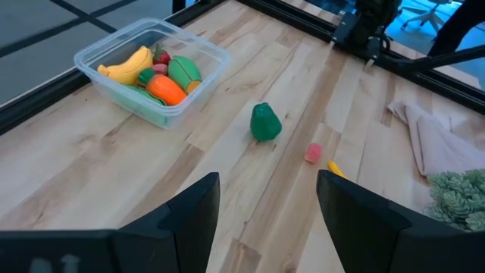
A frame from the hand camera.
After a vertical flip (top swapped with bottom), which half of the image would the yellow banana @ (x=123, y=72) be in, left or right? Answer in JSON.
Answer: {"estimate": "left"}
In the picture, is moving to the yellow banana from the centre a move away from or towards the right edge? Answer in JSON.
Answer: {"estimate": "away from"}
